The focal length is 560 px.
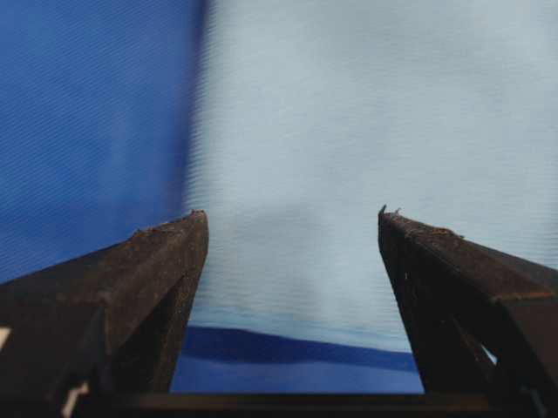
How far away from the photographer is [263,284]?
7.68 inches

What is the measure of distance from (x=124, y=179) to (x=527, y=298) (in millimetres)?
156

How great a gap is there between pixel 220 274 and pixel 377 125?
82 millimetres

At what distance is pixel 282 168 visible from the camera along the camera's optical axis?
0.20 m

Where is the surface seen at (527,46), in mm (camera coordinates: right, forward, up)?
(104, 222, 64)

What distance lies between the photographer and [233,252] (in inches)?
7.70

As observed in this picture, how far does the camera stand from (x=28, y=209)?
0.665ft

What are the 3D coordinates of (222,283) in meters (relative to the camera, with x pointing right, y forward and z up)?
(-0.016, 0.193, -0.027)

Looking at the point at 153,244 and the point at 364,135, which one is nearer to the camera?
the point at 153,244

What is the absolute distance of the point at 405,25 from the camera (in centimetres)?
22.0

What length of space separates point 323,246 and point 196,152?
5.8cm

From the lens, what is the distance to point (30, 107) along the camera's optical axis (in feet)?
0.69

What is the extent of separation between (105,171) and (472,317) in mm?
151

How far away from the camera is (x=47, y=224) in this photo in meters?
0.20

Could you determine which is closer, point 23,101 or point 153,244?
point 153,244

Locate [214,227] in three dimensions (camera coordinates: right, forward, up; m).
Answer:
(-0.019, 0.196, -0.008)

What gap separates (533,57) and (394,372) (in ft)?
0.45

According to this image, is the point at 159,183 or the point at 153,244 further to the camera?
the point at 159,183

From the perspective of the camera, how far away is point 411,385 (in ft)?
0.65

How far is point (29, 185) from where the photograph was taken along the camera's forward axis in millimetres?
204

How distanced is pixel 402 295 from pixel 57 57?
0.16 meters
